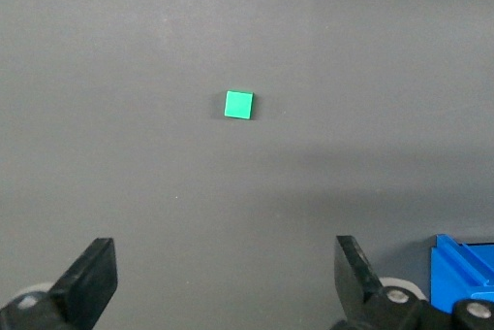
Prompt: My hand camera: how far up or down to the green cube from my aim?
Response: up: 0.050 m

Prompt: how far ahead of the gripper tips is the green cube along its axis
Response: about 0.370 m

